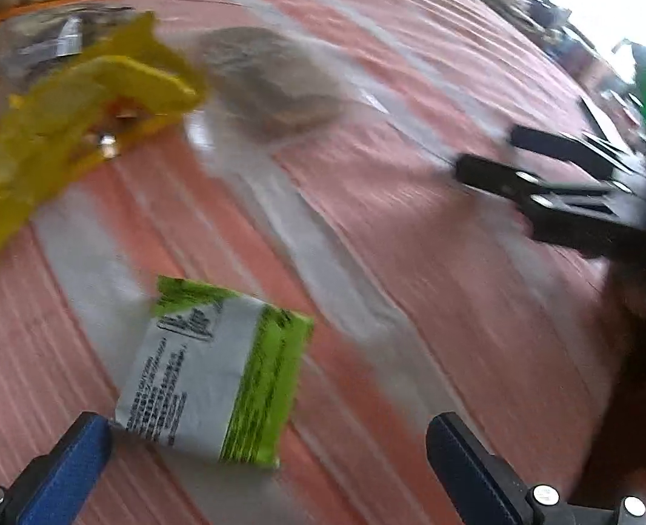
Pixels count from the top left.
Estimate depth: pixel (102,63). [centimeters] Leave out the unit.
10.8
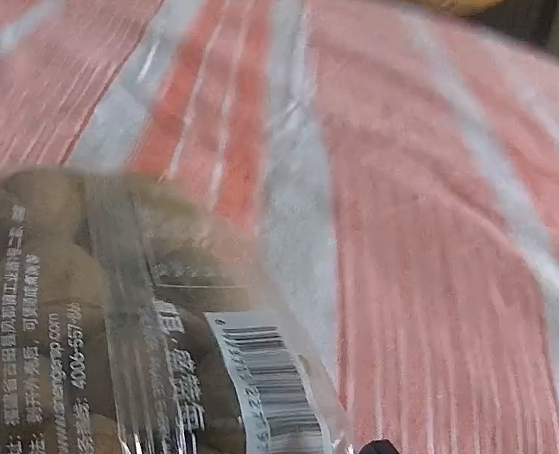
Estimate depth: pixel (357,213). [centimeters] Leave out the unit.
18.3
